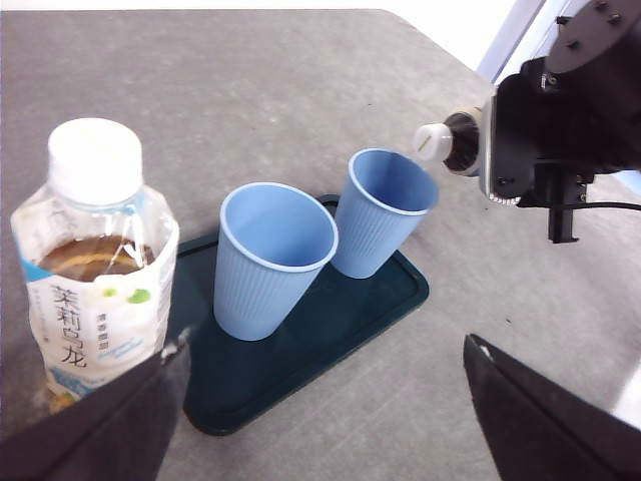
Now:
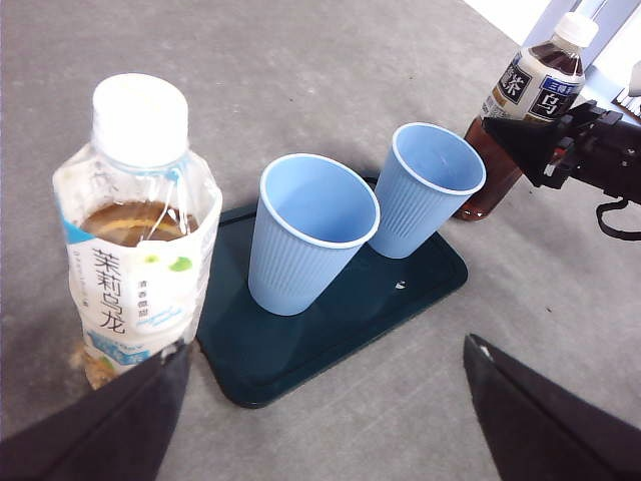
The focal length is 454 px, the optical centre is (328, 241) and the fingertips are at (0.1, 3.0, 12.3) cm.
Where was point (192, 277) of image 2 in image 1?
[152, 307]
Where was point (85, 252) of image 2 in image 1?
[44, 289]
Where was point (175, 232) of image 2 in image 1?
[134, 265]
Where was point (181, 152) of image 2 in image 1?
[136, 189]
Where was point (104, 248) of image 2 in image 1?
[62, 284]
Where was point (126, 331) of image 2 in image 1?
[88, 364]
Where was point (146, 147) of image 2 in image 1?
[101, 187]
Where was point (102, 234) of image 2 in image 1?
[60, 271]
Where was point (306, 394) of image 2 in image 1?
[275, 418]
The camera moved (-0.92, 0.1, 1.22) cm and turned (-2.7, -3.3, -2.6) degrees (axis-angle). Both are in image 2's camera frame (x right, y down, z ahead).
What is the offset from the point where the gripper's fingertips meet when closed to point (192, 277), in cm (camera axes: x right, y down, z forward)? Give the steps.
Same point in image 1: (152, 307)
Lens distortion: small
With the camera's turn undone = (152, 307) rotated by (2.7, 3.3, 2.6) degrees = (180, 277)
Parallax in x = 180 − 192 = -12 px
Pixels from centre = 180 − 328 = -148 px
Depth = (focal length × move right − pixels from centre × move ahead) ÷ parallax = (454 × (-0.92) − (-148) × 1.22) ÷ (-12) = (-417.68 − (-180.56)) ÷ (-12) = -237.12 ÷ (-12) = 19.8 cm
Right of the camera = (x − centre x) × depth ÷ focal length = (192 − 328) × 19.8 ÷ 454 = -5.9 cm
Down from the camera = (y − centre y) × depth ÷ focal length = (277 − 241) × 19.8 ÷ 454 = 1.6 cm
Offset = (right, down, depth) − fingertips = (-5.9, 1.6, 19.8) − (0.1, 3.0, 12.3) = (-6.0, -1.4, 7.5) cm
If I closed now, would that point be between the fingertips? no
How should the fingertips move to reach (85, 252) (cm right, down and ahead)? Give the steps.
Same point in image 1: (44, 289)
Lens distortion: small
With the camera's turn undone = (44, 289) rotated by (2.7, 3.3, 2.6) degrees = (79, 254)
Parallax in x = 79 − 85 = -6 px, too small to triangulate
Depth by eye ≈ 17.4 cm
Right of the camera = (x − centre x) × depth ÷ focal length = (85 − 328) × 17.4 ÷ 454 = -9.3 cm
Down from the camera = (y − centre y) × depth ÷ focal length = (252 − 241) × 17.4 ÷ 454 = 0.4 cm
Offset = (right, down, depth) − fingertips = (-9.3, 0.4, 17.4) − (0.1, 3.0, 12.3) = (-9.4, -2.6, 5.1) cm
If I closed now, would that point be between the fingertips? no
